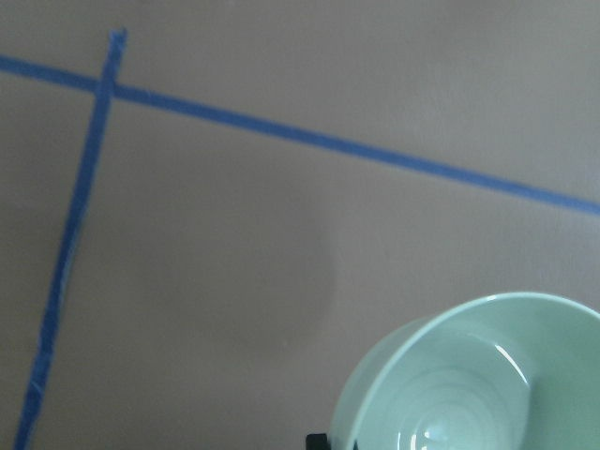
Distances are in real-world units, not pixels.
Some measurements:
Tell me how far it is between point x=459, y=111 and point x=106, y=145. Answer in a sentence.

Measured point to point, point x=459, y=111 and point x=106, y=145 are 273mm apart.

what is distance of point x=459, y=111 to the camera
Answer in a sentence.

From the viewpoint of this photo, point x=459, y=111 is 358mm away.

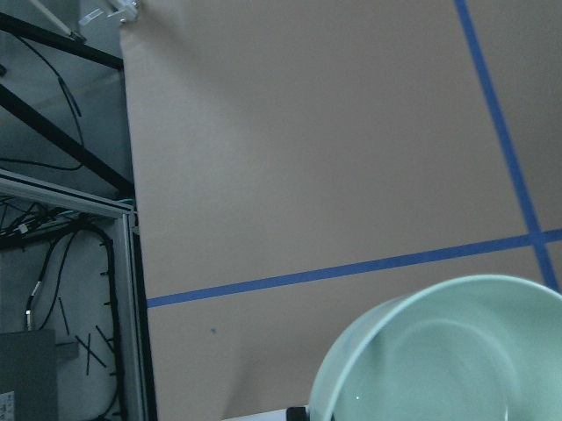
Tell me how far it is between point x=104, y=293 and point x=18, y=408. Answer in a sentence.

Measured point to point, point x=104, y=293 and point x=18, y=408 are 385mm apart.

what is distance of point x=322, y=74 to the camera
Answer in a sentence.

From the viewpoint of this photo, point x=322, y=74 is 438mm away.

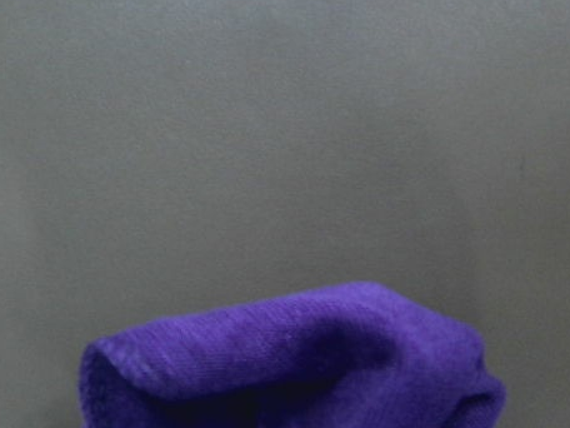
Tell me how far it is between point x=45, y=64 and point x=153, y=238. Answer in a sentence.

Measured point to point, point x=45, y=64 and point x=153, y=238 are 65mm apart.

what is distance of point x=315, y=284 to the camera
Answer in a sentence.

From the viewpoint of this photo, point x=315, y=284 is 179mm away.

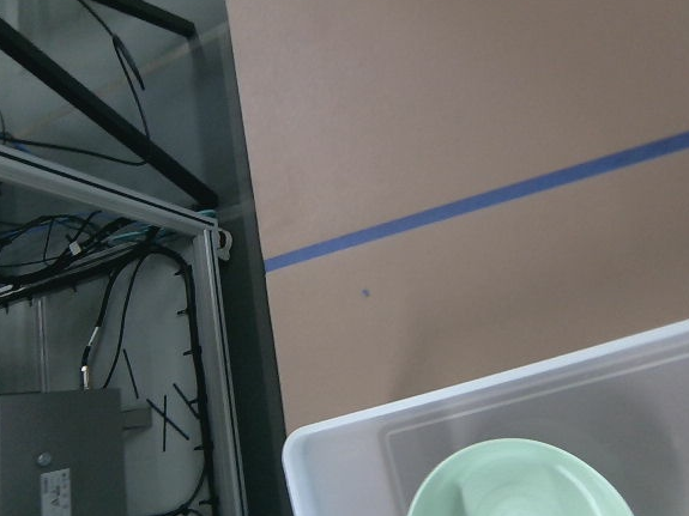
Tell me how far it is between point x=422, y=122 and point x=83, y=315. Answer in a sentence.

Measured point to point, point x=422, y=122 and point x=83, y=315 are 1372mm apart.

what is distance of point x=422, y=122 to the camera
Answer in a sentence.

From the viewpoint of this photo, point x=422, y=122 is 391mm away.

